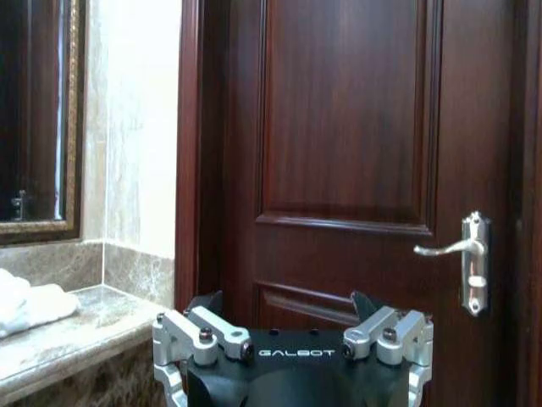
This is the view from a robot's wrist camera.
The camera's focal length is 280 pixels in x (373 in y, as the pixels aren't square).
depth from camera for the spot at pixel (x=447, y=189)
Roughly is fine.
57 cm.

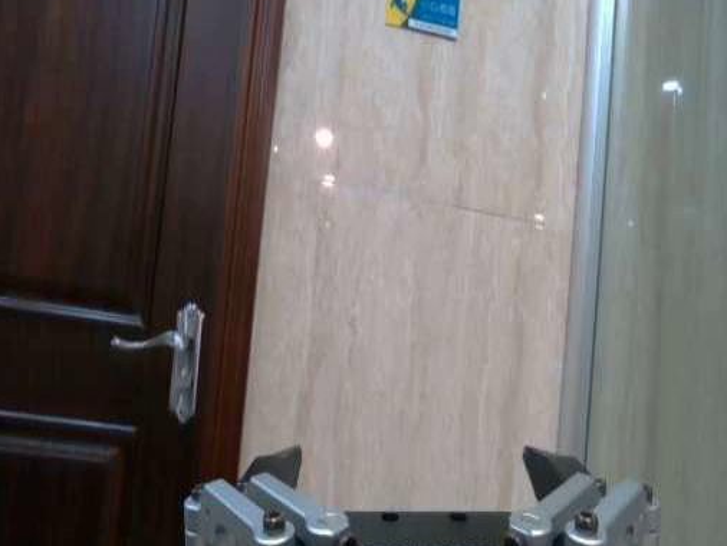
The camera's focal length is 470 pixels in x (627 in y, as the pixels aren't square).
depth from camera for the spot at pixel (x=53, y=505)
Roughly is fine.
78 cm.

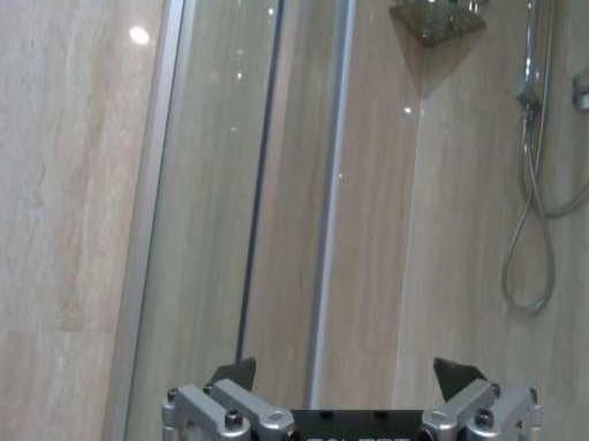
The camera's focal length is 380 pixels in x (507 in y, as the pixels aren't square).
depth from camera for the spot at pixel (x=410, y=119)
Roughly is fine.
128 cm.

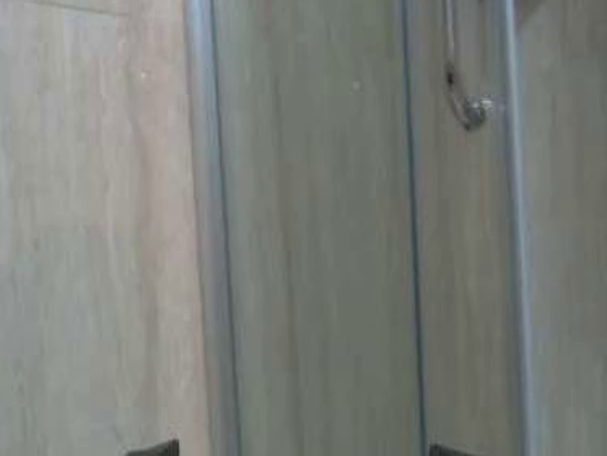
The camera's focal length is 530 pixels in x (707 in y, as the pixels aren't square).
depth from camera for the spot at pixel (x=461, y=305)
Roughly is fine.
50 cm.

